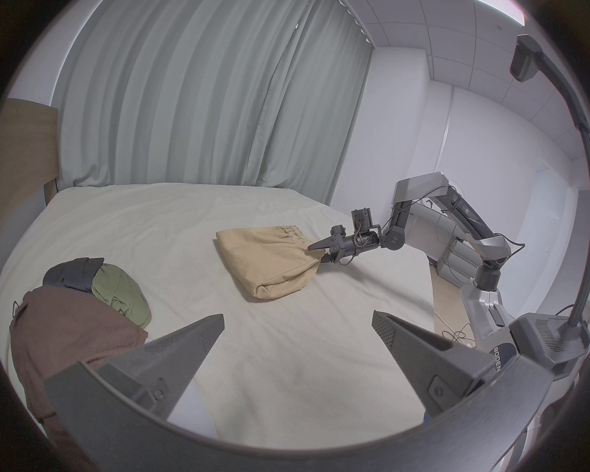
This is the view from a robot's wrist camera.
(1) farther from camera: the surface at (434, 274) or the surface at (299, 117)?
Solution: The surface at (434, 274) is more distant.
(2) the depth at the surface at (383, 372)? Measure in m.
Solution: Approximately 0.21 metres.
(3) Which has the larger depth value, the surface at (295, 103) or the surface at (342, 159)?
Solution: The surface at (342, 159) sits farther back.
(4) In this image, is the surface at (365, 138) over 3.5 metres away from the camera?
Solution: no
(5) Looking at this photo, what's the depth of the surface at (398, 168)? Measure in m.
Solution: The surface at (398, 168) sits about 1.76 metres away.
